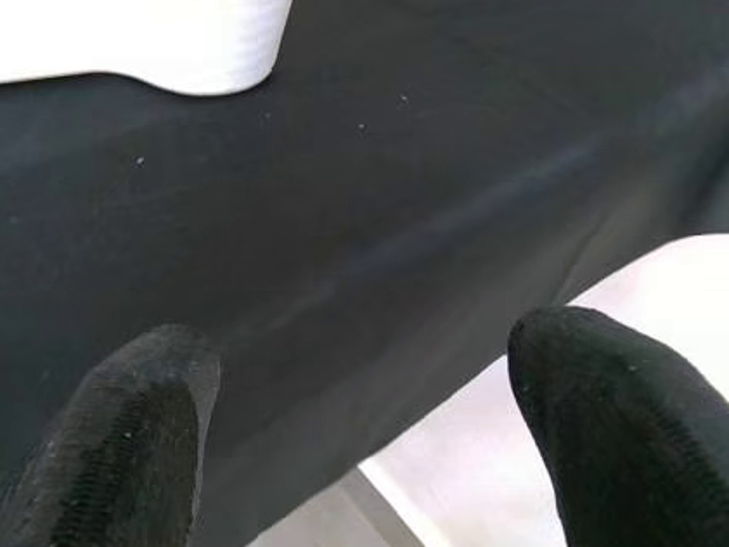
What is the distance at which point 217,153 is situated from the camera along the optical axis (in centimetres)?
25.0

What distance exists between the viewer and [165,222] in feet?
0.743

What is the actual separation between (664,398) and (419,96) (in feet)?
0.805

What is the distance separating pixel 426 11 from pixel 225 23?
0.143 meters

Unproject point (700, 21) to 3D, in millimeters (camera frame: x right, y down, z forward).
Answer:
(191, -143, 412)

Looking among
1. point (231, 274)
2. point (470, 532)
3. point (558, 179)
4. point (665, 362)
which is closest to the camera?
point (665, 362)

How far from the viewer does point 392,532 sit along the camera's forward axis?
91.6 cm

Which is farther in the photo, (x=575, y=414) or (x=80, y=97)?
(x=80, y=97)

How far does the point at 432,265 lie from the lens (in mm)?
260

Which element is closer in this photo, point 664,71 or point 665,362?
point 665,362

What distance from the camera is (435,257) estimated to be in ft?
0.854

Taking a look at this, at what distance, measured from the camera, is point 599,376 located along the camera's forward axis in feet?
0.269

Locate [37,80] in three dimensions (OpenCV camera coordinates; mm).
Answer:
(-117, -69, 246)

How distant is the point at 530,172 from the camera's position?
295 mm

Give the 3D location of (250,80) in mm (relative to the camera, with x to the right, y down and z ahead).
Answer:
(-44, -74, 268)

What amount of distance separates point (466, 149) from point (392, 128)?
0.032 metres

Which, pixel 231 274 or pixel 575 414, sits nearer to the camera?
pixel 575 414

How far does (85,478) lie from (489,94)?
0.285 m

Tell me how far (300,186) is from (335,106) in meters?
0.048

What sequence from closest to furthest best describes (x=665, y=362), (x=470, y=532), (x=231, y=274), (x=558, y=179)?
(x=665, y=362)
(x=231, y=274)
(x=558, y=179)
(x=470, y=532)

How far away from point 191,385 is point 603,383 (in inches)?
1.89

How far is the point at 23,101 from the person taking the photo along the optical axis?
0.783ft

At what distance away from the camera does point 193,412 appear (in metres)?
0.087
